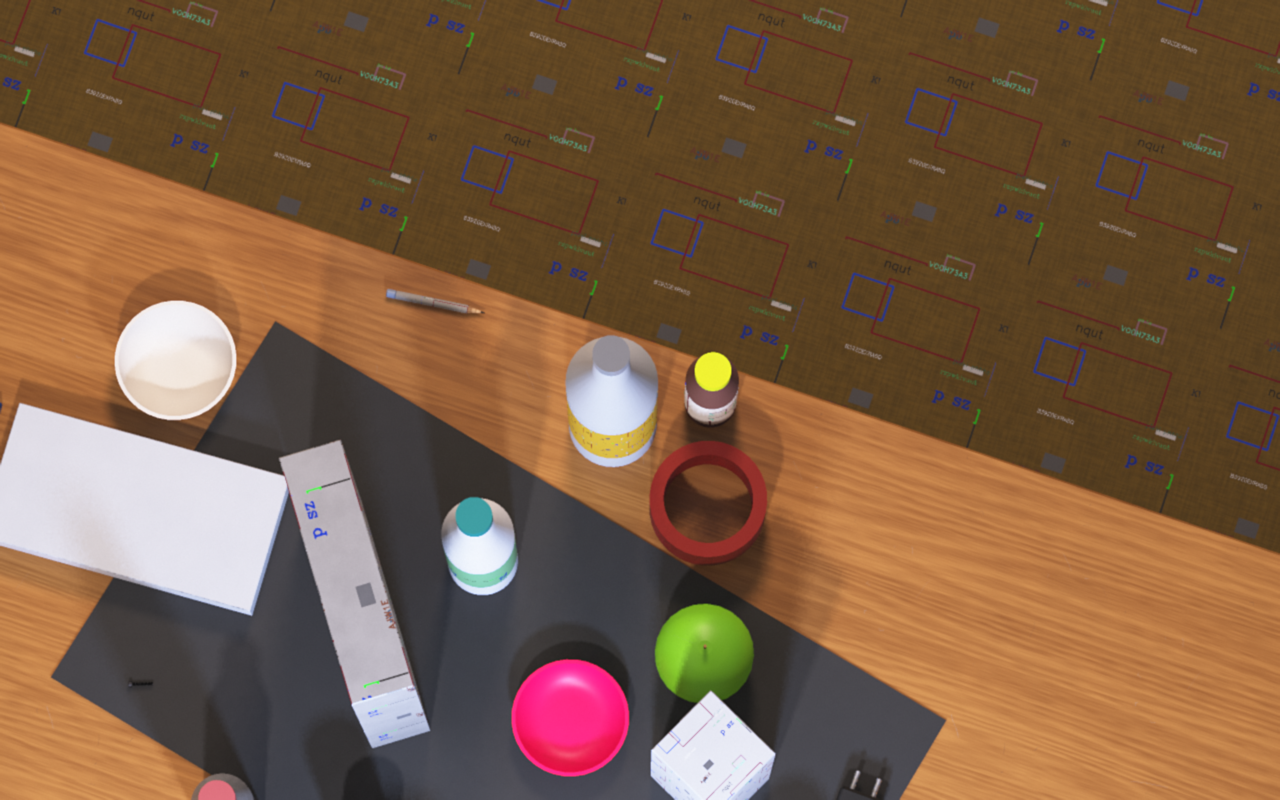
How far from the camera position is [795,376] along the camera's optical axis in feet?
16.129

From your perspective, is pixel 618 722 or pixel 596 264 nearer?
pixel 618 722

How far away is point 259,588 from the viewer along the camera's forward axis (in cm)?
398.3

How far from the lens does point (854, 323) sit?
4927mm

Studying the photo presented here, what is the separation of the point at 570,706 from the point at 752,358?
3.335 ft

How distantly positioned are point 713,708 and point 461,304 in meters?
0.468

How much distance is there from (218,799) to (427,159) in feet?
4.284

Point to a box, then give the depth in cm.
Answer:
[711, 756], 377.3 cm

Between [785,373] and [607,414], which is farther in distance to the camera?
[785,373]

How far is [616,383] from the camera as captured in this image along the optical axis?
3.766 m

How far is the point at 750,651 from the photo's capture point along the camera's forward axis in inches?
154.50

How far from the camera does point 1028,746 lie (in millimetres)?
3965

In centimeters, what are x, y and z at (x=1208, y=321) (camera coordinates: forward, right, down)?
(492.8, 60.0, -8.3)

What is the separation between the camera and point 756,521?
395.3 centimetres

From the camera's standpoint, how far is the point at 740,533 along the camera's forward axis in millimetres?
3951

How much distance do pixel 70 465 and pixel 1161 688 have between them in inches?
37.33

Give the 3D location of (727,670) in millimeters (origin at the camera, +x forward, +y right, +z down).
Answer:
(3906, 73, 226)
